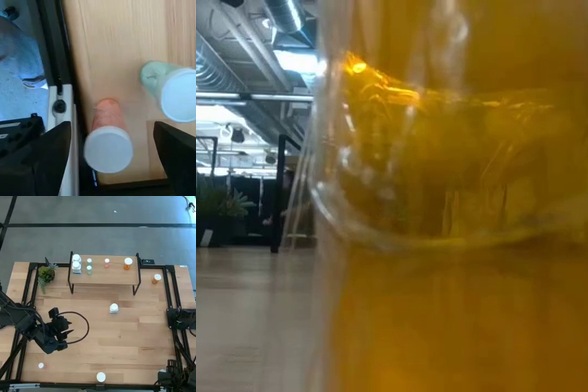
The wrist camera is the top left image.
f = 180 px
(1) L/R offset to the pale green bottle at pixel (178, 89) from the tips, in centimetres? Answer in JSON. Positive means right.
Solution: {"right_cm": 2.7}
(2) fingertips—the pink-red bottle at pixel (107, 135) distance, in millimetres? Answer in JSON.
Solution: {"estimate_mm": 13}
